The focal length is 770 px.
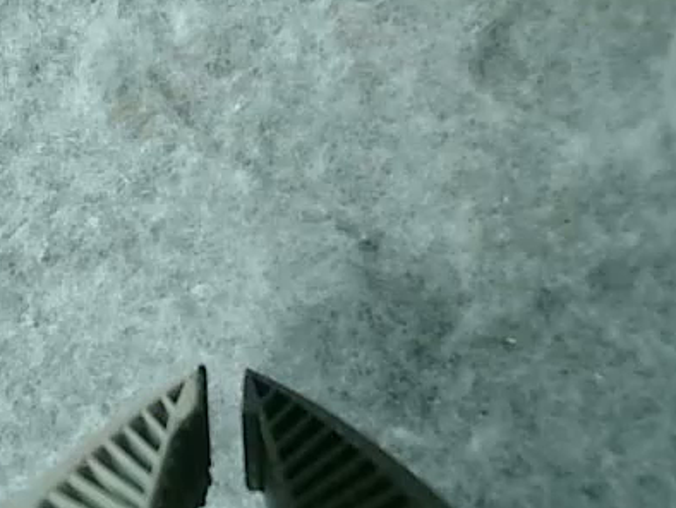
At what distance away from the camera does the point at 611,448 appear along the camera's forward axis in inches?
4.85

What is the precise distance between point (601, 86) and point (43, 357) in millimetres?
112

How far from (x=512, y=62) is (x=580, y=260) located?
0.036 m

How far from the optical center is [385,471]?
0.099 metres

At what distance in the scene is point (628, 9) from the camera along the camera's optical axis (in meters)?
0.135

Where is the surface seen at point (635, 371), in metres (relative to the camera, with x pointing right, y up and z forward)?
(0.046, -0.018, 0.125)

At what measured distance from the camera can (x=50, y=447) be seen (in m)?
0.144

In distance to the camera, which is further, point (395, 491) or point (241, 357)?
point (241, 357)

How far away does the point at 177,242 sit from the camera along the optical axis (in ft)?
0.476

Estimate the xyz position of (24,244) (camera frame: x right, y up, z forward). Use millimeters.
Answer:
(-63, 2, 153)

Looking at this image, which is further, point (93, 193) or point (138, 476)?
point (93, 193)

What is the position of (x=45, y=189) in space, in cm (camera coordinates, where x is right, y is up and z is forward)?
(-5.9, 1.3, 15.4)

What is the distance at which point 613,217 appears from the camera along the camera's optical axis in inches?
5.10

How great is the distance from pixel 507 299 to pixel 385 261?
0.84 inches

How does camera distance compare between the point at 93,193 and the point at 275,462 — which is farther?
the point at 93,193

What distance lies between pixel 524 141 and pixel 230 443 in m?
0.073

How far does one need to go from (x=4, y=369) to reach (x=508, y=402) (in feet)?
0.316

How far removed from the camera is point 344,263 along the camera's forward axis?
138 millimetres

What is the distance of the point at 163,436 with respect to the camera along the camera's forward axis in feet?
0.340

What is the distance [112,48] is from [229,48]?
0.025m

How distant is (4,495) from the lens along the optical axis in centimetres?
14.4
